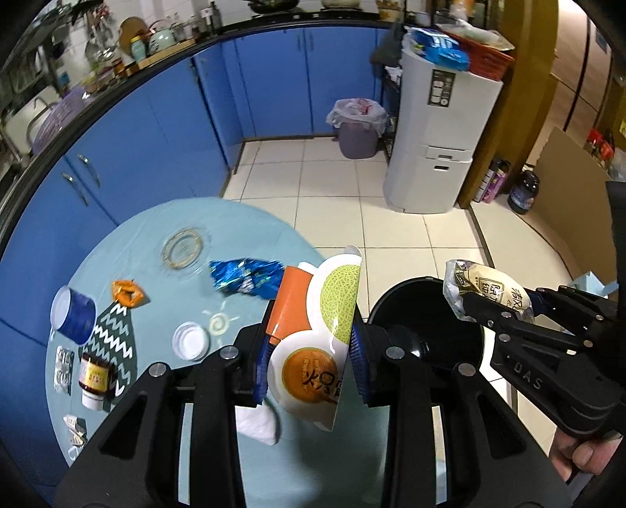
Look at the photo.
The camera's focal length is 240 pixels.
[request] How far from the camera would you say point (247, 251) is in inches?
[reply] 10.8
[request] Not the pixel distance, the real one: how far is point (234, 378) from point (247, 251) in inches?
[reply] 8.4
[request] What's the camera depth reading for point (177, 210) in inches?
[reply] 13.0
